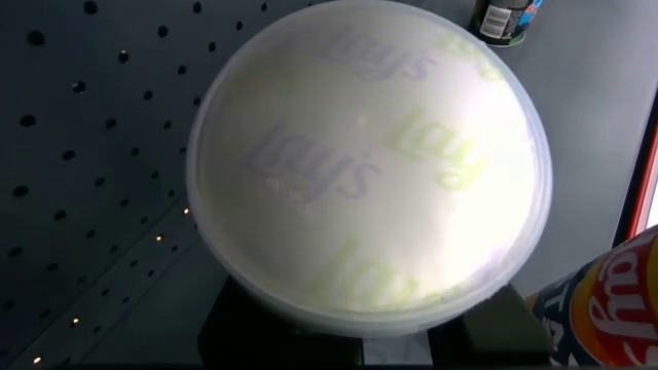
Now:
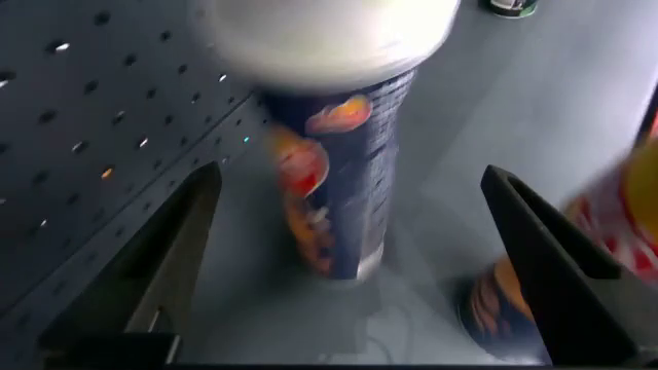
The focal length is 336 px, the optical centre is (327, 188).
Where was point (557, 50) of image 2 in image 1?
[548, 81]
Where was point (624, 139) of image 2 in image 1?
[623, 173]
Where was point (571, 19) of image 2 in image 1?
[559, 48]
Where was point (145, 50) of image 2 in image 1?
[124, 112]
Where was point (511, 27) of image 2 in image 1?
[500, 58]
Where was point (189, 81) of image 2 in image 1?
[173, 137]
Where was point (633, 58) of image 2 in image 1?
[624, 87]
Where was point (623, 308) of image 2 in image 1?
on the gripper
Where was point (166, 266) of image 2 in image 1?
on the gripper
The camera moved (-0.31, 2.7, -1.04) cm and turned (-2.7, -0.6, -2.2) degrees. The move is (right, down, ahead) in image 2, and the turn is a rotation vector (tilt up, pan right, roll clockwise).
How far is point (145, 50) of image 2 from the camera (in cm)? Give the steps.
Same point in image 1: (124, 112)
Lens distortion: small
With the camera's turn undone = (124, 112) rotated by (2.7, 0.6, 2.2) degrees = (130, 88)
Shift in y = 88 - 50 = 38 px
Pixels from centre = 88 - 188 = -100 px
Depth = (focal length * move down - pixels from centre * move ahead) / shift = (336 * 2.7 - (-100) * (-1.04)) / 38 = (907.2 - 104) / 38 = 803.2 / 38 = 21.1 cm
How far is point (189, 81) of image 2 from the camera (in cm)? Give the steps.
Same point in image 1: (173, 137)
Lens distortion: small
With the camera's turn undone = (173, 137) rotated by (2.7, 0.6, 2.2) degrees = (178, 115)
Shift in y = 115 - 81 = 34 px
Pixels from centre = 115 - 188 = -73 px
Depth = (focal length * move down - pixels from centre * move ahead) / shift = (336 * 2.7 - (-73) * (-1.04)) / 34 = (907.2 - 75.92) / 34 = 831.28 / 34 = 24.4 cm
